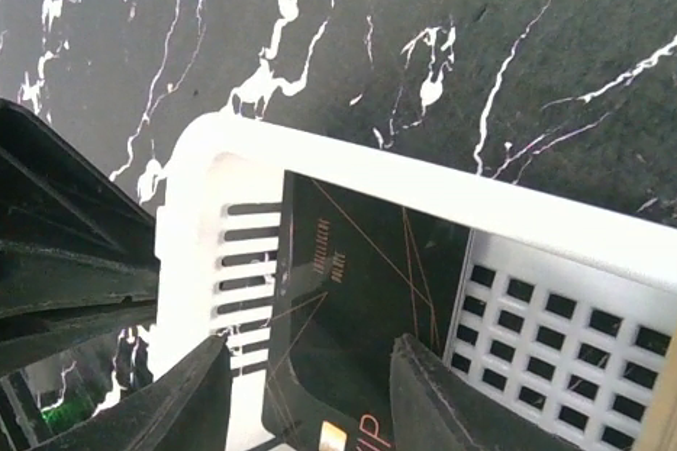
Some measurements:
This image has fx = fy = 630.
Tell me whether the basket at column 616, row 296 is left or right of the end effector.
Right.
